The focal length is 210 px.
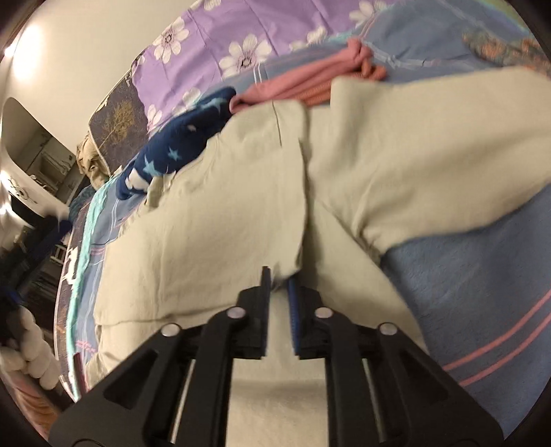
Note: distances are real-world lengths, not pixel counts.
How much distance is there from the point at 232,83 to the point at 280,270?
1.836 ft

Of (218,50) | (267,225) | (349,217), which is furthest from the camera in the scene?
(218,50)

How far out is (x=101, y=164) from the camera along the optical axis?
1.02 m

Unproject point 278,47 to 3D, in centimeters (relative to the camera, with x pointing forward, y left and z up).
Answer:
(62.5, -0.7, 66.2)

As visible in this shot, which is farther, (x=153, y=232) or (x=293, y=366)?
(x=153, y=232)

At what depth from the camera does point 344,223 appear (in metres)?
0.12

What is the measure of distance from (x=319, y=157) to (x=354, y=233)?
75 millimetres

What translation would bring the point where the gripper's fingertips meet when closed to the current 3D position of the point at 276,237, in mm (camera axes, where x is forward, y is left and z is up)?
(19, 1, 24)

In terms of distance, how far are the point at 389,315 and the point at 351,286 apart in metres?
0.03

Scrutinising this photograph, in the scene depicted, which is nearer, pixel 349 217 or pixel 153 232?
pixel 349 217

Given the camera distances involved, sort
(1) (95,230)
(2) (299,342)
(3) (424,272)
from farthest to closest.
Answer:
(1) (95,230) > (3) (424,272) > (2) (299,342)

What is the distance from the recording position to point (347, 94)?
15.8 centimetres

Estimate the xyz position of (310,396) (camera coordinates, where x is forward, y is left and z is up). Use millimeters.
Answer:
(81, -18, -94)

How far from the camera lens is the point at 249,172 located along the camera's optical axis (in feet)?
0.68

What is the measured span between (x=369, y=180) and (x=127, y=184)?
51.7 cm

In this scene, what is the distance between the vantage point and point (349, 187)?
0.13 meters

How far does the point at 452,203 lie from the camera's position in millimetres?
88

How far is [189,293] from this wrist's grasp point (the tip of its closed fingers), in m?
0.09

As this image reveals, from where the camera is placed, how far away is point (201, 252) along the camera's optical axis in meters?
0.18

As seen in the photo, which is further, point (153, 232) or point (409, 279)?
point (153, 232)

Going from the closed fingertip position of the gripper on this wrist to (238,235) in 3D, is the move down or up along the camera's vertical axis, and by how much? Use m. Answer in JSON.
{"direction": "up", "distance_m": 0.023}

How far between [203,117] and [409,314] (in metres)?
0.37

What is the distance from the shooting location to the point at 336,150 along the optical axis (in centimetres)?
14.9

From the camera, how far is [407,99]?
13.6 cm

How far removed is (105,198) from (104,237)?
0.18 m

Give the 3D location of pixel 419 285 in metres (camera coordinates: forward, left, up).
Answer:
(0.088, -0.074, -0.035)

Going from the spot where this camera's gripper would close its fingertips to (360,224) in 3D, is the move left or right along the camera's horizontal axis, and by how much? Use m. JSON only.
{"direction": "right", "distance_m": 0.045}
